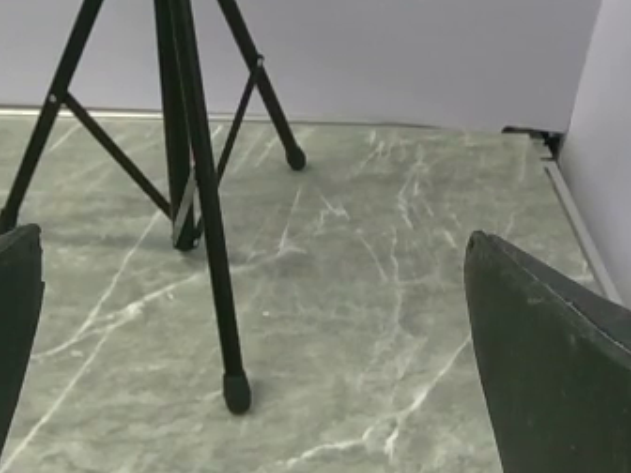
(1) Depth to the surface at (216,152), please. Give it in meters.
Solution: 0.737 meters or so.
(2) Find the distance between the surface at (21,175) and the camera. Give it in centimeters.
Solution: About 58.3 centimeters.
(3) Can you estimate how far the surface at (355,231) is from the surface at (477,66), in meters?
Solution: 0.245 meters
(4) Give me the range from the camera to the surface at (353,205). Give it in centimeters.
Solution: I'd estimate 68.2 centimeters.
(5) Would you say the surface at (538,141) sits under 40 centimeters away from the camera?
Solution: No.
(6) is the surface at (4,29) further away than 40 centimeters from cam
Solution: Yes.
